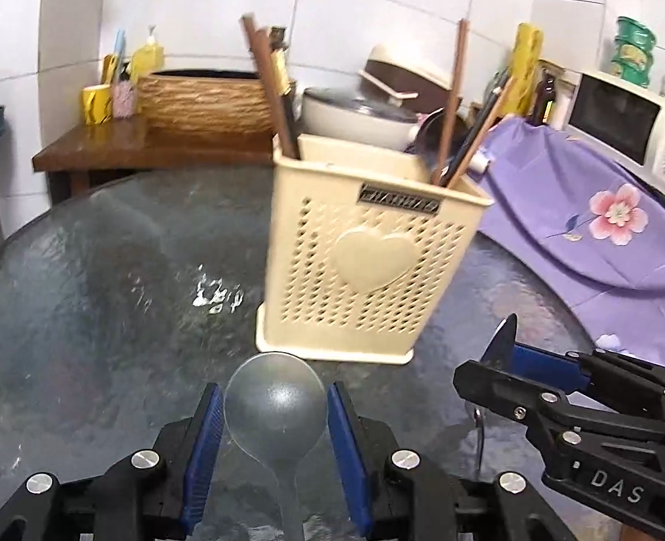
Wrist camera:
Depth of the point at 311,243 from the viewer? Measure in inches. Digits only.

8.9

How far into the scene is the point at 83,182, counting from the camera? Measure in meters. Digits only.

0.633

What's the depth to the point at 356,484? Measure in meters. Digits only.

0.074

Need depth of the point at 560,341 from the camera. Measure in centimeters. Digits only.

39.9

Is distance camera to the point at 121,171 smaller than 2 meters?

Yep.

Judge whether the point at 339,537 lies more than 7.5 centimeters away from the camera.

Yep.

